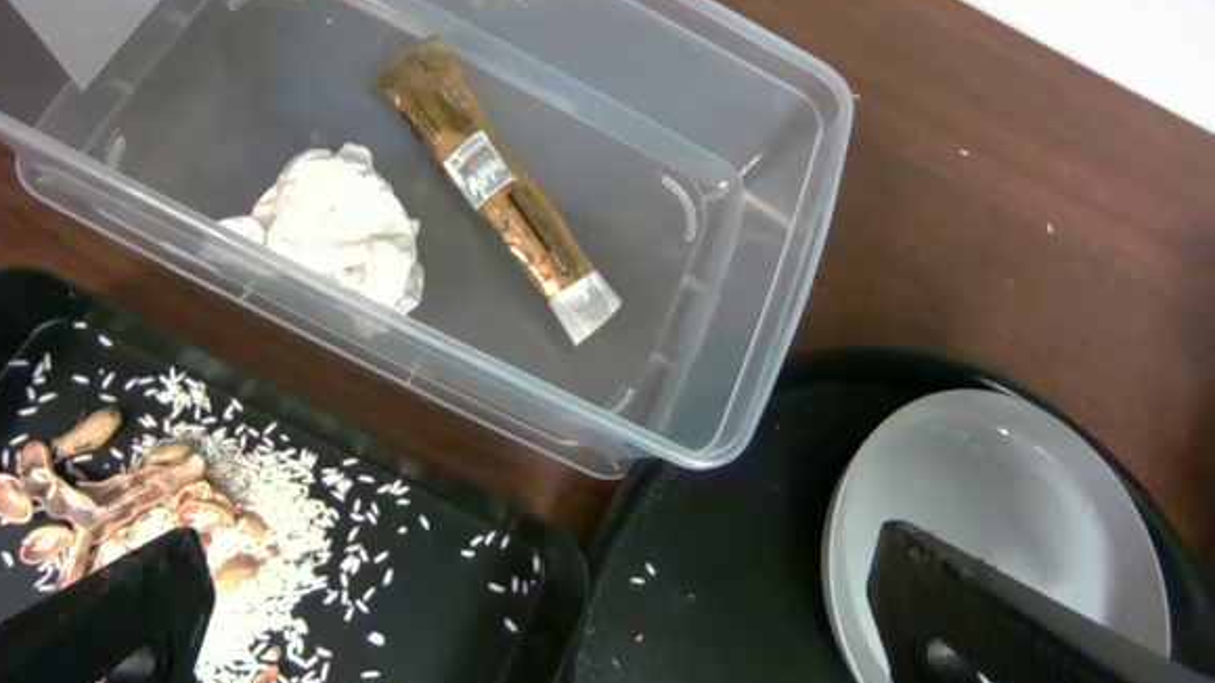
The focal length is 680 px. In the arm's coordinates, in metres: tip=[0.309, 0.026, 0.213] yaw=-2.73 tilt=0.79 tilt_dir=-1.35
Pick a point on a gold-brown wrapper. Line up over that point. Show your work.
Gold-brown wrapper: pixel (426, 86)
Where the gripper would land: (445, 546)
Offset right in the picture ≈ -0.023 m
Offset up in the picture ≈ 0.216 m
Picture right, in the arm's axes = (cos(yaw), sin(yaw)) = (cos(-2.73), sin(-2.73)) = (-0.916, -0.400)
Picture up, in the arm's axes = (-sin(yaw), cos(yaw)) = (0.400, -0.916)
Move = offset right * picture right + offset up * picture up = -0.023 * (-0.916, -0.400) + 0.216 * (0.400, -0.916) = (0.107, -0.189) m
Goal = tip + move = (0.309, 0.026) + (0.107, -0.189) = (0.416, -0.163) m
Length of the move = sqrt(0.107^2 + (-0.189)^2) = 0.217 m
Already lined up (within 0.02 m)? 0.217 >= 0.02, so no
